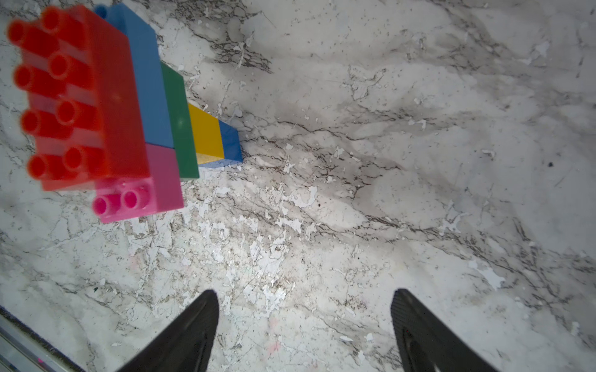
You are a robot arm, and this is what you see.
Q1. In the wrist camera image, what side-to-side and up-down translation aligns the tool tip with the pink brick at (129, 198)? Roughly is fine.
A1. left by 8 centimeters, up by 4 centimeters

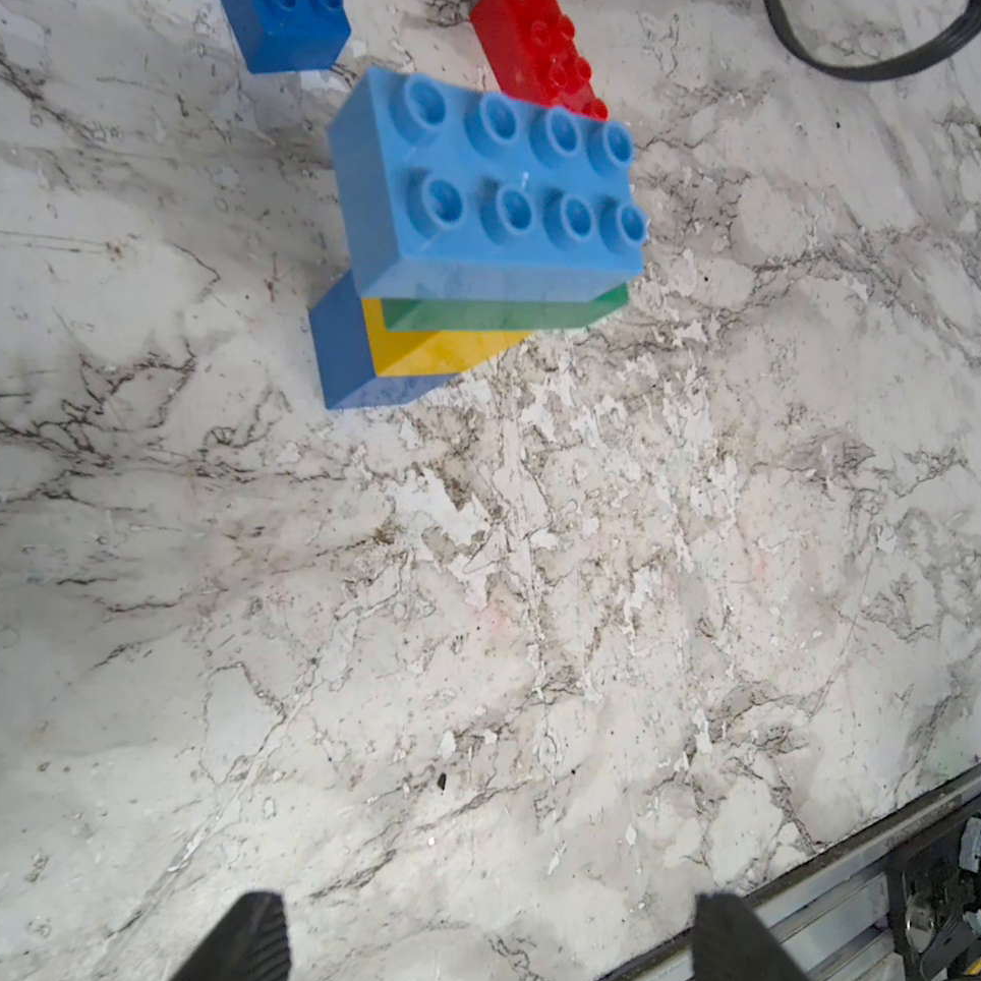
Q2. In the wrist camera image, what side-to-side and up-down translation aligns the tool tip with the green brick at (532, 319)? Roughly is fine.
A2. right by 1 centimeter, up by 6 centimeters

